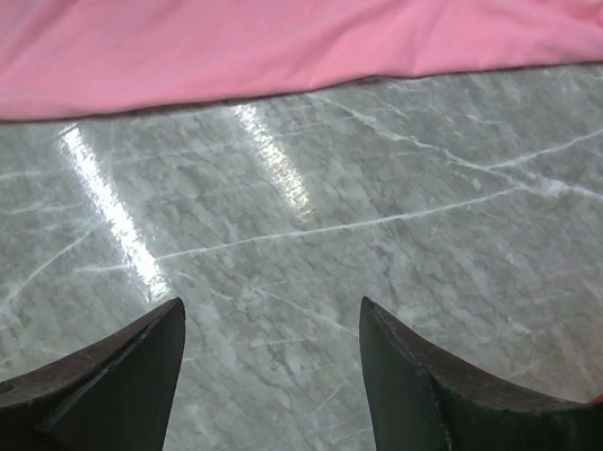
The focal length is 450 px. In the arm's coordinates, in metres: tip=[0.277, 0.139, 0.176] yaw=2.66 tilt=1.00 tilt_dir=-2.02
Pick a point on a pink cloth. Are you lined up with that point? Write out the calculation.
Pink cloth: at (17, 52)
Where the gripper would land, going straight down: (291, 311)
Offset right in the picture ≈ -0.215 m
Offset up in the picture ≈ 0.202 m
Picture right, in the arm's axes = (cos(yaw), sin(yaw)) = (cos(2.66), sin(2.66)) = (-0.886, 0.463)
Picture up, in the arm's axes = (-sin(yaw), cos(yaw)) = (-0.463, -0.886)
Move = offset right × picture right + offset up × picture up = -0.215 × (-0.886, 0.463) + 0.202 × (-0.463, -0.886) = (0.097, -0.279) m
Goal = tip + move = (0.277, 0.139) + (0.097, -0.279) = (0.374, -0.140) m
Length of the move = √(0.097² + (-0.279)²) = 0.295 m
Lined up (within 0.02 m)? 0.295 ≥ 0.02, so no
